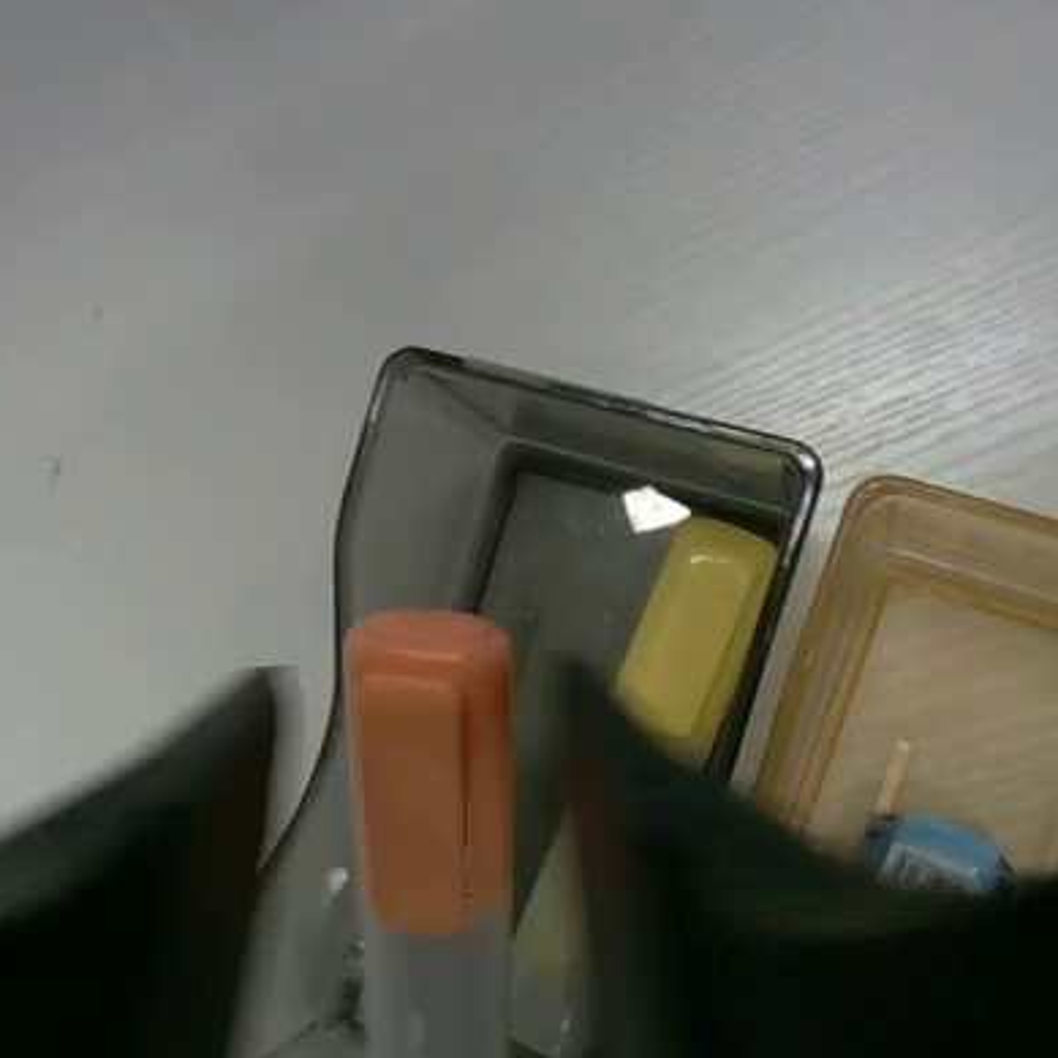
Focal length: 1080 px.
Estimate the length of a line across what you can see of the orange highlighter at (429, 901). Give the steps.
Real size ≈ 2.0 cm
Edges: (363, 901), (509, 901)
Size in the image = 509 - 363 = 146 px
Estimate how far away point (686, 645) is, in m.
0.23
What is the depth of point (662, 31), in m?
0.26
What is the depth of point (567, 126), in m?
0.26
